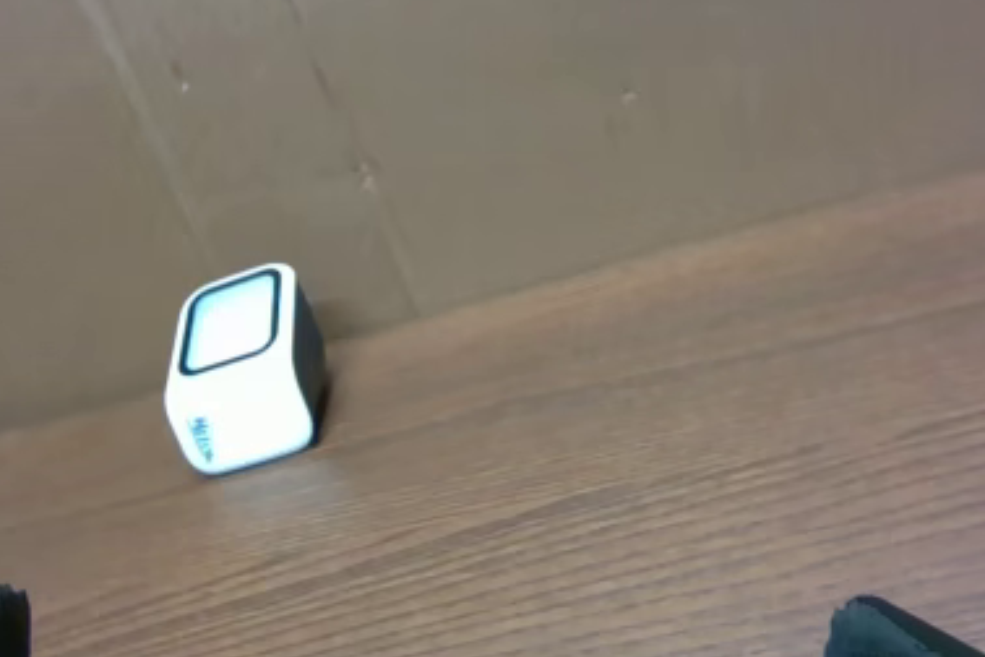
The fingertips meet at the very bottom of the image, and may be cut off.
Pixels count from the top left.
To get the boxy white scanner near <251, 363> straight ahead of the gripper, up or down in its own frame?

down

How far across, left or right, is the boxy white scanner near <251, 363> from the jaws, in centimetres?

11.1 centimetres left

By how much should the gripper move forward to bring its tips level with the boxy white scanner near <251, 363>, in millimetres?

397 millimetres

